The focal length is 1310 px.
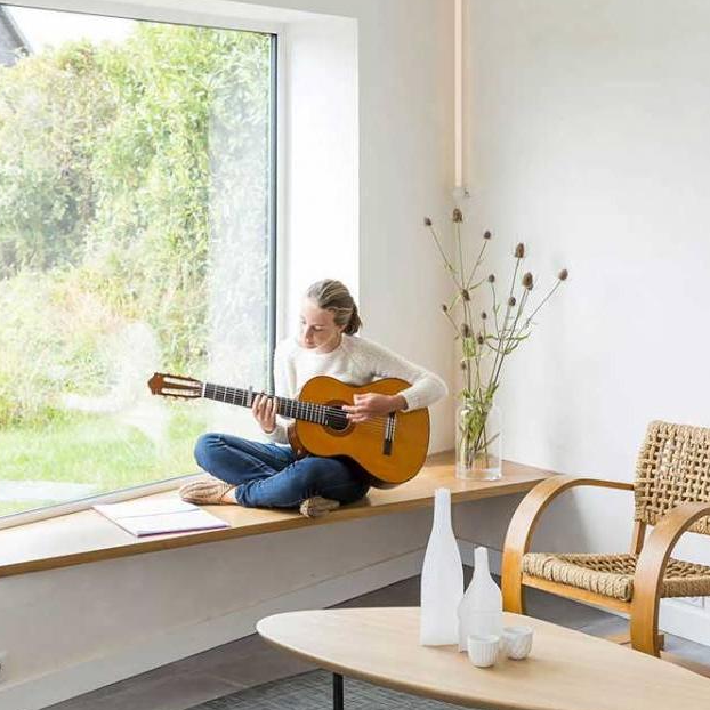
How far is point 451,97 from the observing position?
192 inches

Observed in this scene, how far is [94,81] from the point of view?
13.4 ft

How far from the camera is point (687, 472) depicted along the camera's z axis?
12.9ft

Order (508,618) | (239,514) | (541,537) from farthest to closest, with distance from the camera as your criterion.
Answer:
(541,537), (239,514), (508,618)

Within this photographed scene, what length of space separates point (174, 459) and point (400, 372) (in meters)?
0.83

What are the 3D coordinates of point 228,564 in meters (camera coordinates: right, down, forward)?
(-0.40, 0.67, 4.16)

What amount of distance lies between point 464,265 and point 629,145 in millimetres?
887

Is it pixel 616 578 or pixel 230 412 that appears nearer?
pixel 616 578

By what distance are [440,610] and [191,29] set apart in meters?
2.31

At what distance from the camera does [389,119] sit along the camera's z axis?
4659mm

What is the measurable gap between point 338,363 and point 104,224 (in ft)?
2.82

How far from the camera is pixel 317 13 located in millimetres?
4380

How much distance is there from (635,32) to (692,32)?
231mm

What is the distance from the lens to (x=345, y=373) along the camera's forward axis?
4.12 metres

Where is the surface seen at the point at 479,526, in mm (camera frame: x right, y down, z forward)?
(472, 649, 4941)

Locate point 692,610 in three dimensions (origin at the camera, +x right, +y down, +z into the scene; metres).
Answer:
(1.07, 0.81, 4.16)

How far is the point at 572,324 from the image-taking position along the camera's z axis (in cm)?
448

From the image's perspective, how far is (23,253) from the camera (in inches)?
154

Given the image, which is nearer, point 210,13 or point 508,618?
point 508,618

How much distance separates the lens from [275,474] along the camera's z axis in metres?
4.10

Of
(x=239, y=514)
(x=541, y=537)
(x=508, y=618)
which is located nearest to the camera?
(x=508, y=618)

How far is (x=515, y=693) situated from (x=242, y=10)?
258 cm

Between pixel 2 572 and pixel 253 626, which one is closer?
pixel 2 572
